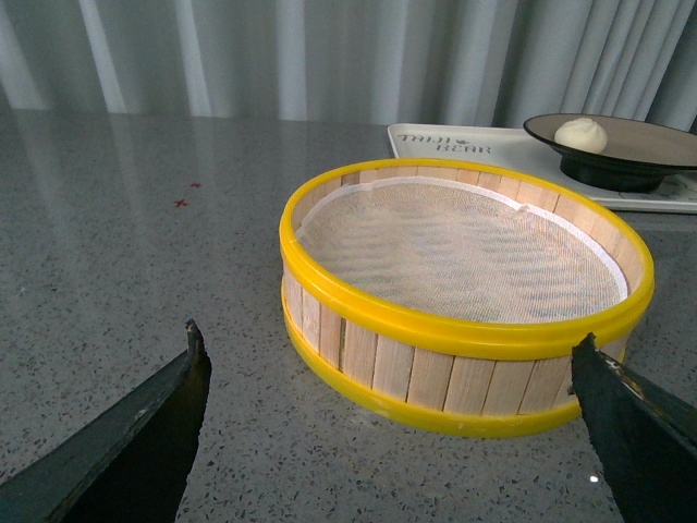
Need depth of point 381,266 from the camera. [cm] Round it. -> 29 centimeters
From the camera's point of view, is point 305,40 or point 194,167 farther away? -> Point 305,40
How far are point 505,479 and point 305,40 from each other (cm)? Round it. -> 64 centimeters
Estimate how far from the lens point 341,409 is. [cm] Round it. -> 22 centimeters
Range to point 505,479 (cm)? Round it. -> 19 centimeters
Let me know the depth of point 108,401. [cm] Round it. -> 22 centimeters
